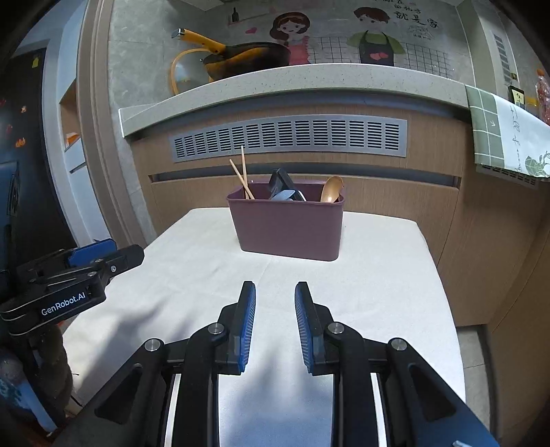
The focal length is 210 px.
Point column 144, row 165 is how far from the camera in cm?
58.6
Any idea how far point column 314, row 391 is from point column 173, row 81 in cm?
100.4
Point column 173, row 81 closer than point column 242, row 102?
no
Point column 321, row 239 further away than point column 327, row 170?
no
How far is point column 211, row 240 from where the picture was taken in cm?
43.5
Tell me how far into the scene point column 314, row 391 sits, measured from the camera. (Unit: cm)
16.4
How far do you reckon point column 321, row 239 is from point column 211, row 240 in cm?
23.5
